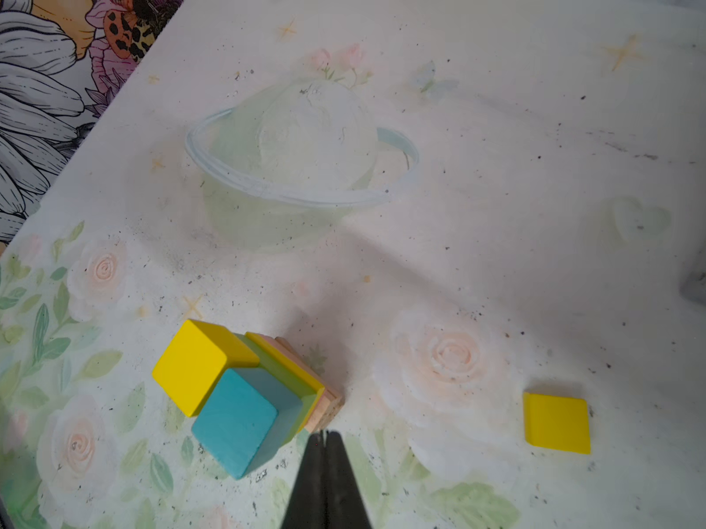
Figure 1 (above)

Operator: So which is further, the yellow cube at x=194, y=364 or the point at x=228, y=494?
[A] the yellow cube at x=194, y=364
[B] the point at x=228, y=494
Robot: [B]
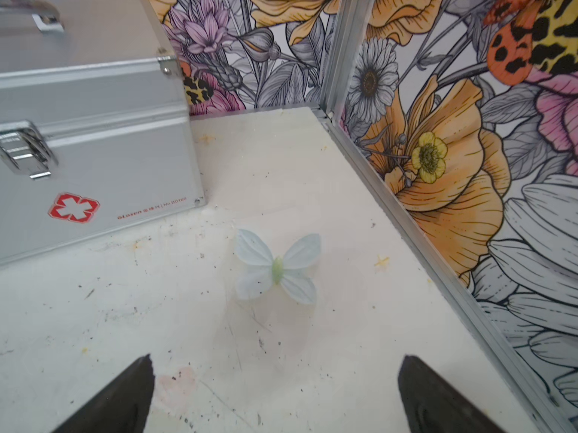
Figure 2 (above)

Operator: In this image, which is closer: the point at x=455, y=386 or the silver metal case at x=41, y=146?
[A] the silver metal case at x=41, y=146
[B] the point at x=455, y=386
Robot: [A]
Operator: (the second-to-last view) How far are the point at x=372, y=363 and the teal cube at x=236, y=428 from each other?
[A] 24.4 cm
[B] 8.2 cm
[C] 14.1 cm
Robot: [C]
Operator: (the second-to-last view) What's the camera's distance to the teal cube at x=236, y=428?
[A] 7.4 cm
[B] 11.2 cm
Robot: [B]
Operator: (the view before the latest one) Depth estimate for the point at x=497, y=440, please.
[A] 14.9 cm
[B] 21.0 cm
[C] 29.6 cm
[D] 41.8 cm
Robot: [B]
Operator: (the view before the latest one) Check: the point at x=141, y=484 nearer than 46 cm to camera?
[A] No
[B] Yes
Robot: [B]
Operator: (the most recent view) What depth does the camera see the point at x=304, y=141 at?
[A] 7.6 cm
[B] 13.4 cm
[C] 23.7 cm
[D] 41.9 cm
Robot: [D]
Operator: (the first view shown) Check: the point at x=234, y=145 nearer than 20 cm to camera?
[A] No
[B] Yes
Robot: [A]
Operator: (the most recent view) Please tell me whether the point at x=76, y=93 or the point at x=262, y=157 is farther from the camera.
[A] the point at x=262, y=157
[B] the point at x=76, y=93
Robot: [A]
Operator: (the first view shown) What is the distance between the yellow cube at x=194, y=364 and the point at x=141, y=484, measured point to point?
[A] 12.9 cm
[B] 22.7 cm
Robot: [B]
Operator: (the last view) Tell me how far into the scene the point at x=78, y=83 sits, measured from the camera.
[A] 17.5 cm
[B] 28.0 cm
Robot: [A]
